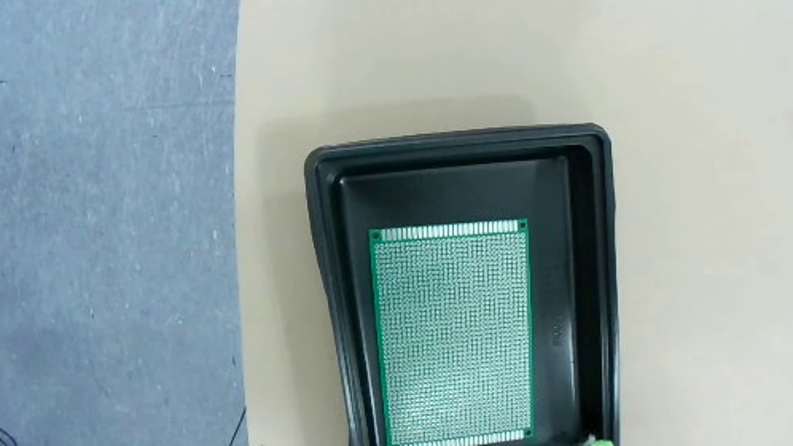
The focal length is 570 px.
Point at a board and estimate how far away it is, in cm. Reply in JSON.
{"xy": [453, 340], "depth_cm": 28.7}
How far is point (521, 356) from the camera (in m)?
0.294
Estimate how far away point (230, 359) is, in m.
1.134
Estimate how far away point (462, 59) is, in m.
0.268
